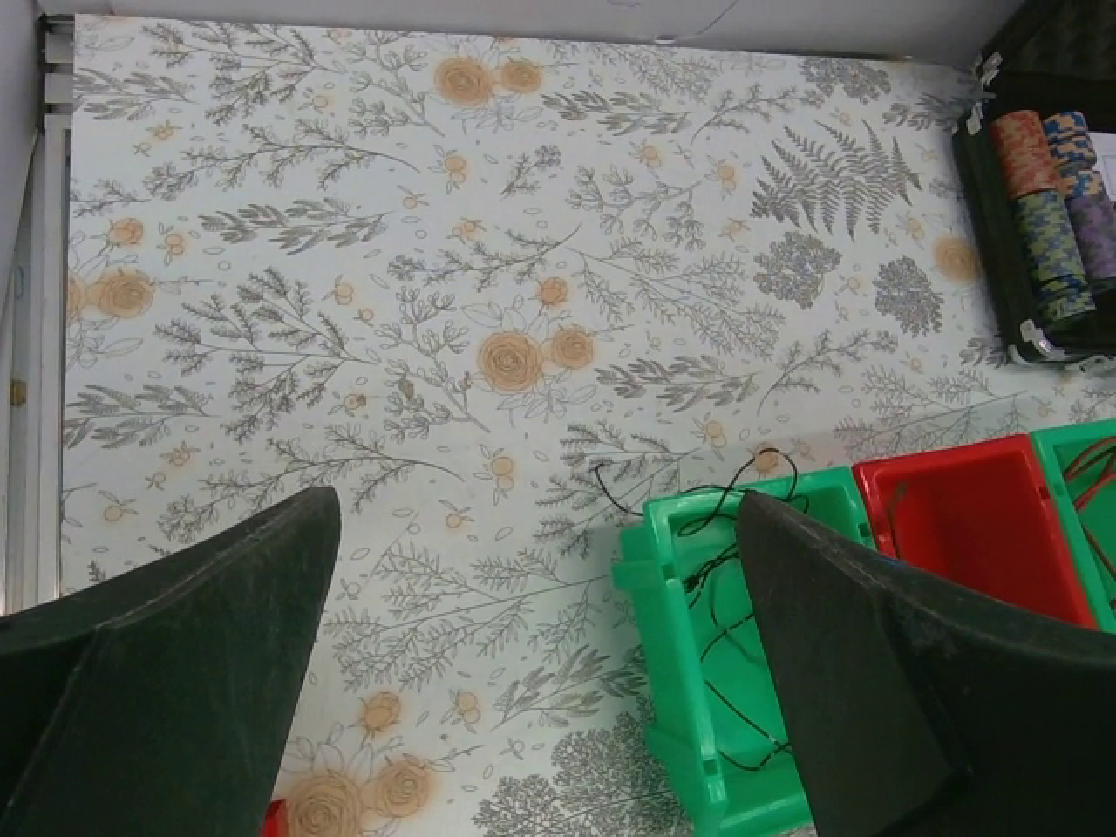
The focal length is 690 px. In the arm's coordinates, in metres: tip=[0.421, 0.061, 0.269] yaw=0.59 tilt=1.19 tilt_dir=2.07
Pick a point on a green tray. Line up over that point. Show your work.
Green tray: pixel (726, 801)
Spot straight below the gripper: (446, 587)
Offset right in the image ~ 0.123 m
Offset up in the image ~ -0.097 m
Image right, in the arm's axes = (cos(yaw), sin(yaw)) = (cos(0.59), sin(0.59)) = (0.831, 0.556)
Image up, in the arm's axes = (-sin(yaw), cos(yaw)) = (-0.556, 0.831)
Move = offset right * image right + offset up * image up = 0.123 * (0.831, 0.556) + (-0.097) * (-0.556, 0.831) = (0.156, -0.012) m
Goal = tip + move = (0.421, 0.061) + (0.156, -0.012) = (0.577, 0.049) m
Distance to move = sqrt(0.156**2 + (-0.012)**2) = 0.156 m
Lined up to begin with (within 0.02 m)? 0.156 >= 0.02, so no
